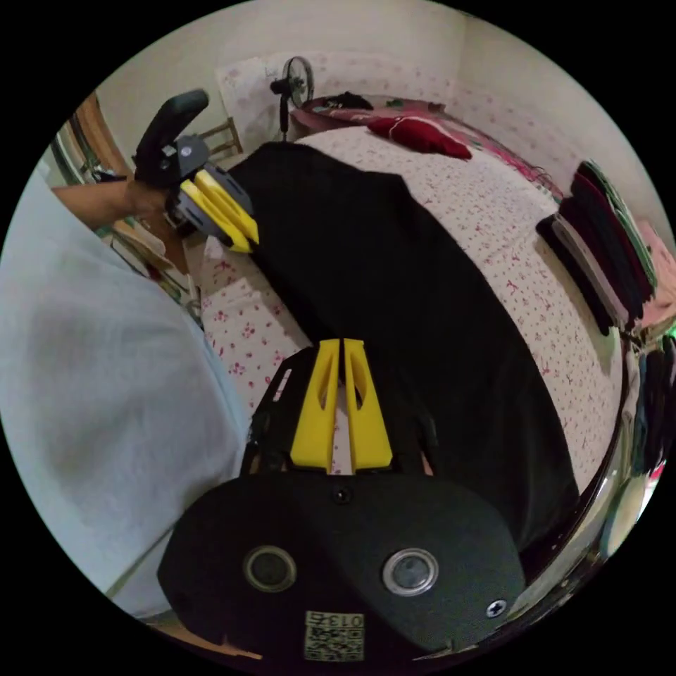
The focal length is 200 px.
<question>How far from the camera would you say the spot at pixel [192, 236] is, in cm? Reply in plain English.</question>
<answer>Depth: 149.5 cm.</answer>
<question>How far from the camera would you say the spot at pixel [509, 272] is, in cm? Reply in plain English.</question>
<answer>Depth: 27.9 cm.</answer>
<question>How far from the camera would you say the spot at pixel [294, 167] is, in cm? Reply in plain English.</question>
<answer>Depth: 34.5 cm.</answer>
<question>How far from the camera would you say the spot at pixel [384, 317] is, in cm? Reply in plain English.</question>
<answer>Depth: 23.6 cm.</answer>
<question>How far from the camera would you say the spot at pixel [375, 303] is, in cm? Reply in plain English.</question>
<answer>Depth: 24.1 cm.</answer>
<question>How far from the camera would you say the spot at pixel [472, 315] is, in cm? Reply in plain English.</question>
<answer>Depth: 23.4 cm.</answer>
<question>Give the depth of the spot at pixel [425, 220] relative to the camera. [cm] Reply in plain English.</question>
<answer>Roughly 28.3 cm.</answer>
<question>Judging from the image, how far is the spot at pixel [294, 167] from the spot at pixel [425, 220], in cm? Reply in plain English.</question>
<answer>The distance is about 32.8 cm.</answer>
